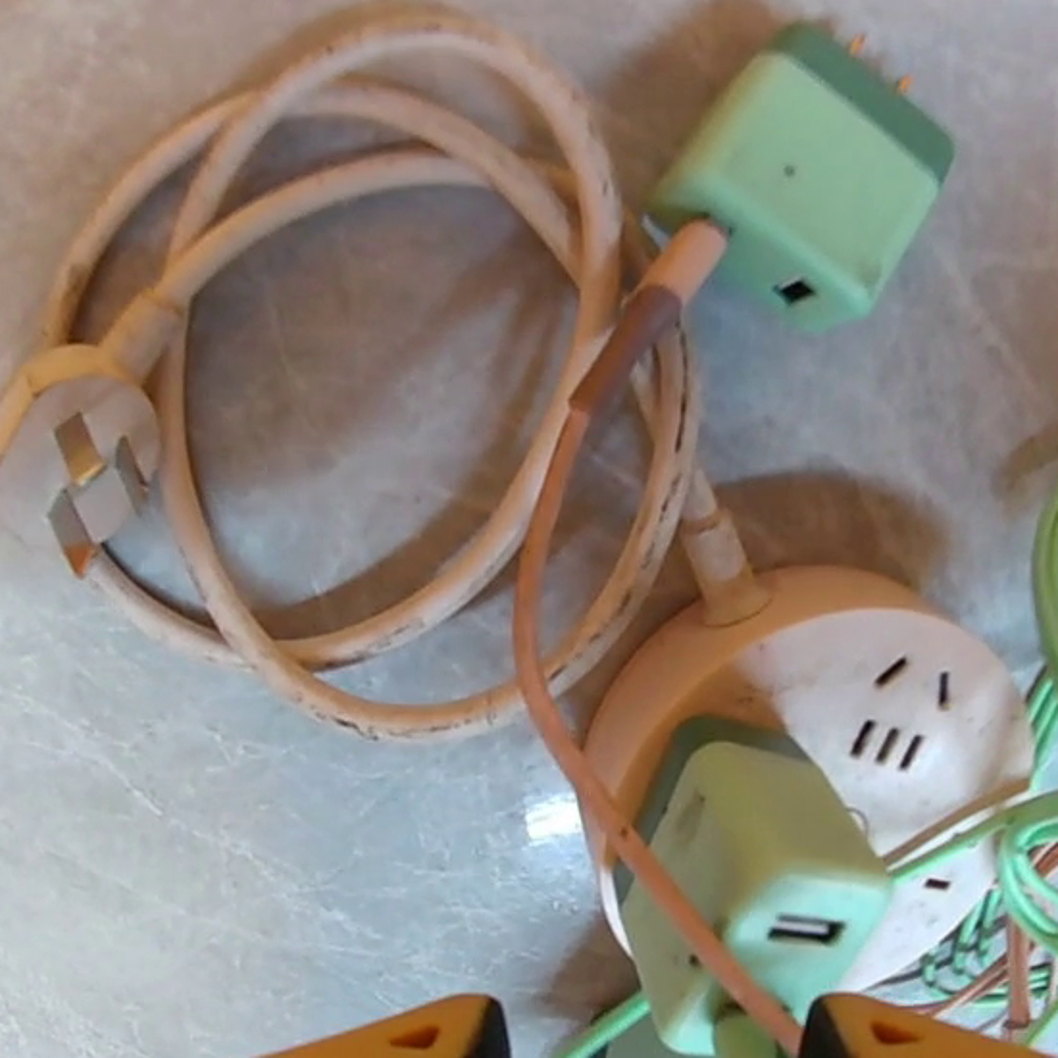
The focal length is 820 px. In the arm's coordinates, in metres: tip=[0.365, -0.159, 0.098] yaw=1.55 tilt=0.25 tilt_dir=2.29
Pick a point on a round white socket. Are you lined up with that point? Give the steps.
Round white socket: pixel (916, 672)
Going straight down, the gripper lands at: (590, 774)
Gap right in the picture ≈ 0.063 m
Gap up in the picture ≈ 0.017 m
Picture right, in the arm's axes = (cos(yaw), sin(yaw)) = (cos(1.55), sin(1.55)) = (0.021, 1.000)
Picture up, in the arm's axes = (-sin(yaw), cos(yaw)) = (-1.000, 0.021)
Move = gap right · picture right + gap up · picture up = 0.063 · (0.021, 1.000) + 0.017 · (-1.000, 0.021) = (-0.016, 0.063) m
Target = tip + move = (0.365, -0.159) + (-0.016, 0.063) = (0.349, -0.096) m
Length of the move = √((-0.016)² + 0.063²) = 0.065 m
Lined up (within 0.02 m)? 0.065 ≥ 0.02, so no
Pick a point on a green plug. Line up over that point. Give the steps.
Green plug: pixel (751, 899)
Going straight down, the gripper lands at: (590, 774)
Gap right in the picture ≈ 0.015 m
Gap up in the picture ≈ 0.007 m (measured in the arm's xy plane; from this camera angle, the point appears below the landing spot)
Picture right, in the arm's axes = (cos(yaw), sin(yaw)) = (cos(1.55), sin(1.55)) = (0.021, 1.000)
Picture up, in the arm's axes = (-sin(yaw), cos(yaw)) = (-1.000, 0.021)
Move = gap right · picture right + gap up · picture up = 0.015 · (0.021, 1.000) + 0.007 · (-1.000, 0.021) = (-0.007, 0.015) m
Target = tip + move = (0.365, -0.159) + (-0.007, 0.015) = (0.358, -0.144) m
Length of the move = √((-0.007)² + 0.015²) = 0.017 m
Already lined up (within 0.02 m)? 0.017 < 0.02, so yes
